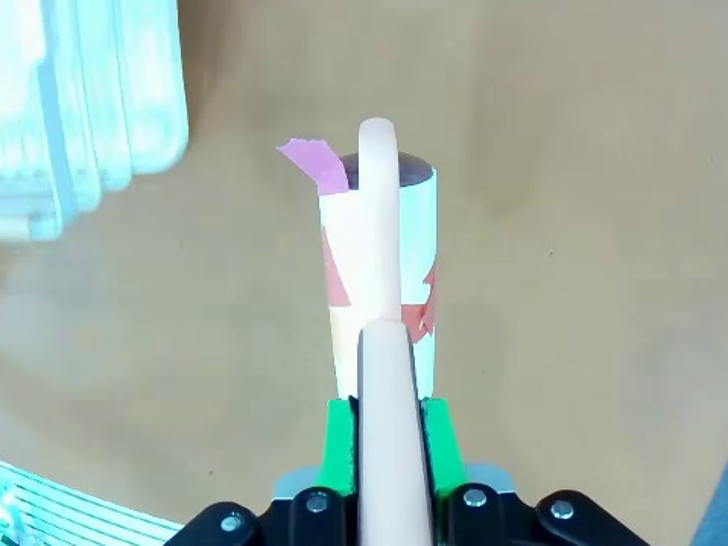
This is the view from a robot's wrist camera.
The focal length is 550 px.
**What's the distance between the surface at (129, 44) and the surface at (541, 339)? Answer in centimeters. Digits only.**
37.6

**Calculate the distance from the lint roller at (383, 274) to the surface at (512, 455). Answer in centimeters. Digits only.**
29.5

**What's the camera's distance to the lint roller at (383, 274)? Answer in centimeters. Digits only.**
18.7

**how far away is the surface at (129, 44) from the camera in this shot
Answer in centimeters. Digits only.**
36.3

**Determine whether the surface at (461, 385) is located at a distance greater than 20 centimetres from the camera.**
yes

**Estimate how far from the lens the surface at (512, 455) is. Answer in centimeters. Digits only.**
41.7

**Which one is farther, camera-wise: the surface at (450, 338) or the surface at (43, 488)?**
surface at (43, 488)

**How much further from the lens than the surface at (541, 339) is the surface at (58, 411)? Answer in centimeters. Digits only.**
13.3

